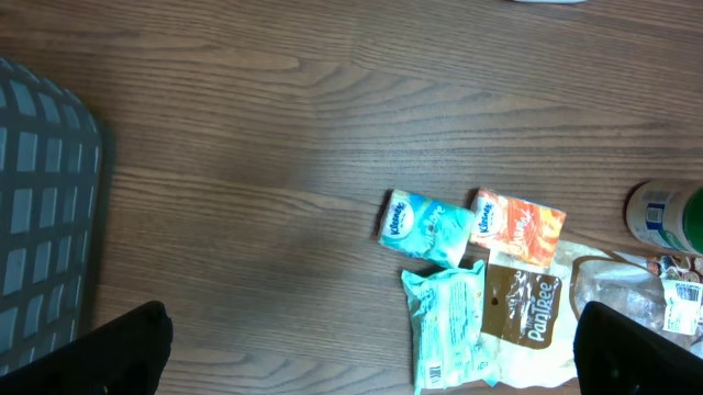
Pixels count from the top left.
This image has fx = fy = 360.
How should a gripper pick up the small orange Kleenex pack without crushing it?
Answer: Grip gently across its narrow sides.
From the camera, how far is the spot at pixel (59,74)?
Answer: 0.318 m
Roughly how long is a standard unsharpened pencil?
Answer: A standard unsharpened pencil is about 19 centimetres long.
Tell me how far into the scene the blue pack seen at (427,226) sits, measured from the camera.
Answer: 0.313 m
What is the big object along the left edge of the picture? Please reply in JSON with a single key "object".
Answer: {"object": "grey plastic basket"}
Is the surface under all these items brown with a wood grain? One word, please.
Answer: Yes
